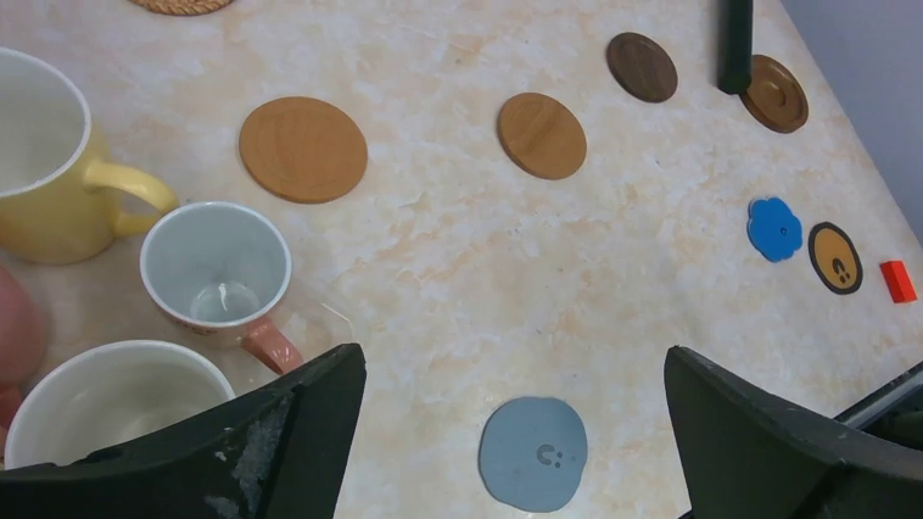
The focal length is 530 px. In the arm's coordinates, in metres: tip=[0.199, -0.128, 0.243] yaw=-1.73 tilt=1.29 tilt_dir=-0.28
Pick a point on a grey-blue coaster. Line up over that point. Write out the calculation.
Grey-blue coaster: at (535, 437)
Going straight down, the gripper lands at: (381, 447)
Error right in the picture ~ 0.113 m
Error up in the picture ~ 0.011 m
Picture right, in the arm's axes = (cos(yaw), sin(yaw)) = (cos(-1.73), sin(-1.73)) = (-0.159, -0.987)
Picture up, in the arm's axes = (-sin(yaw), cos(yaw)) = (0.987, -0.159)
Move = error right * picture right + error up * picture up = 0.113 * (-0.159, -0.987) + 0.011 * (0.987, -0.159) = (-0.007, -0.113) m
Goal = tip + move = (0.199, -0.128) + (-0.007, -0.113) = (0.192, -0.241) m
Length of the move = sqrt((-0.007)**2 + (-0.113)**2) = 0.113 m
Lined up before the move (within 0.02 m)? 0.113 >= 0.02, so no
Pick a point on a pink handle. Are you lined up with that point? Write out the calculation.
Pink handle: at (267, 344)
Going straight down, the gripper lands at: (381, 447)
Error right in the picture ~ -0.075 m
Error up in the picture ~ 0.043 m
Picture right, in the arm's axes = (cos(yaw), sin(yaw)) = (cos(-1.73), sin(-1.73)) = (-0.159, -0.987)
Picture up, in the arm's axes = (-sin(yaw), cos(yaw)) = (0.987, -0.159)
Move = error right * picture right + error up * picture up = -0.075 * (-0.159, -0.987) + 0.043 * (0.987, -0.159) = (0.054, 0.067) m
Goal = tip + move = (0.199, -0.128) + (0.054, 0.067) = (0.253, -0.061) m
Length of the move = sqrt(0.054**2 + 0.067**2) = 0.086 m
Lined up (within 0.02 m)? 0.086 >= 0.02, so no
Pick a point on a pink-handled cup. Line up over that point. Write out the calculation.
Pink-handled cup: at (216, 252)
Going straight down, the gripper lands at: (381, 447)
Error right in the picture ~ -0.112 m
Error up in the picture ~ 0.100 m
Picture right, in the arm's axes = (cos(yaw), sin(yaw)) = (cos(-1.73), sin(-1.73)) = (-0.159, -0.987)
Picture up, in the arm's axes = (-sin(yaw), cos(yaw)) = (0.987, -0.159)
Move = error right * picture right + error up * picture up = -0.112 * (-0.159, -0.987) + 0.100 * (0.987, -0.159) = (0.117, 0.095) m
Goal = tip + move = (0.199, -0.128) + (0.117, 0.095) = (0.316, -0.033) m
Length of the move = sqrt(0.117**2 + 0.095**2) = 0.151 m
Lined up before the move (within 0.02 m)? 0.151 >= 0.02, so no
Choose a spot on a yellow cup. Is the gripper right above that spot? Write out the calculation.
Yellow cup: at (55, 216)
Going straight down, the gripper lands at: (381, 447)
Error right in the picture ~ -0.179 m
Error up in the picture ~ 0.094 m
Picture right, in the arm's axes = (cos(yaw), sin(yaw)) = (cos(-1.73), sin(-1.73)) = (-0.159, -0.987)
Picture up, in the arm's axes = (-sin(yaw), cos(yaw)) = (0.987, -0.159)
Move = error right * picture right + error up * picture up = -0.179 * (-0.159, -0.987) + 0.094 * (0.987, -0.159) = (0.121, 0.162) m
Goal = tip + move = (0.199, -0.128) + (0.121, 0.162) = (0.320, 0.034) m
Length of the move = sqrt(0.121**2 + 0.162**2) = 0.202 m
Lined up (within 0.02 m)? 0.202 >= 0.02, so no
